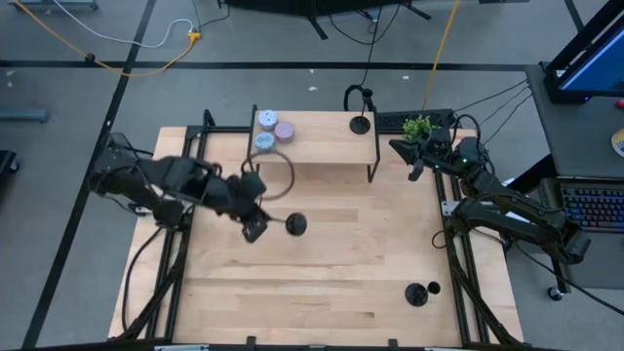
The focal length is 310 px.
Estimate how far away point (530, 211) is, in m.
0.725
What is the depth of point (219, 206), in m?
0.587
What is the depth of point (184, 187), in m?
0.557
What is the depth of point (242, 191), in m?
0.574
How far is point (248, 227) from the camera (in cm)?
65.3
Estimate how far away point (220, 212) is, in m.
0.650
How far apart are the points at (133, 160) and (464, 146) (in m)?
0.719
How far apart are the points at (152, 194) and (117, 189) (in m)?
0.123
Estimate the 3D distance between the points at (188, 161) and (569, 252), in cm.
84.9
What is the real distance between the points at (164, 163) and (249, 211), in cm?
20.2
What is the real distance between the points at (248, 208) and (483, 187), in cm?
57.8
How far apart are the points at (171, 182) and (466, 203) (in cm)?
80.3
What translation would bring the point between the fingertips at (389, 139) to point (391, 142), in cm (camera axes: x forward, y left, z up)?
-0.4, -0.4, -0.8
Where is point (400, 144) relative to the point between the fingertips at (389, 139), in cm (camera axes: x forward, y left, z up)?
-1.6, -2.4, -1.5
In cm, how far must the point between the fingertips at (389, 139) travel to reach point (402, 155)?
5.4
